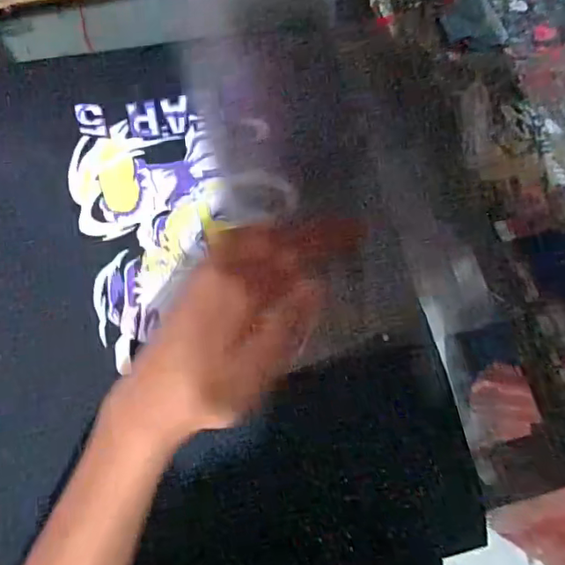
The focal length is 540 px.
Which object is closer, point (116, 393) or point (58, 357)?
point (116, 393)

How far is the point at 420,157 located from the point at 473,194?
56 millimetres

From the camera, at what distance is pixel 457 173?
1.685 feet

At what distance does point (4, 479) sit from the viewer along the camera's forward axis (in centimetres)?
41.1

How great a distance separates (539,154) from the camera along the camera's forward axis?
529mm

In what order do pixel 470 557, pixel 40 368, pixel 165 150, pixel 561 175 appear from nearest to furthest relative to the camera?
1. pixel 40 368
2. pixel 165 150
3. pixel 561 175
4. pixel 470 557

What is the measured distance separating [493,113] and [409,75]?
0.09m

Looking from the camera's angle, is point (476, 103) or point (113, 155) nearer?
point (113, 155)

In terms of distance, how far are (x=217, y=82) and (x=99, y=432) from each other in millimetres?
334

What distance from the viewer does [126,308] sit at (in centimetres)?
44.1

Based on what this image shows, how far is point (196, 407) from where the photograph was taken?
1.016 feet

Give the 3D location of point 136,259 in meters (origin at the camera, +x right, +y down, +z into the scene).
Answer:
(-0.125, -0.020, 0.451)

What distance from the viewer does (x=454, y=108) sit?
528mm

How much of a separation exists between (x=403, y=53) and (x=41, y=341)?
43.5 cm

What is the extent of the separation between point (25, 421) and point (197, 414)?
188 millimetres

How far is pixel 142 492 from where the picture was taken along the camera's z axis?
1.034ft

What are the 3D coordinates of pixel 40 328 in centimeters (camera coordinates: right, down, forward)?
(-19.8, 3.8, 43.1)

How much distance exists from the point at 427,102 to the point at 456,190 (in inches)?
3.59

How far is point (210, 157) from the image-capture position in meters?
0.48

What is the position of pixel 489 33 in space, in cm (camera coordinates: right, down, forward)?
(20.4, -25.0, 54.9)

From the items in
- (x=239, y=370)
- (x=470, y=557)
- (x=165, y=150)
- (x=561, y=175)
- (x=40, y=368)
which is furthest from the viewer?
(x=470, y=557)

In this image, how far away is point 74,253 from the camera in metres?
0.45
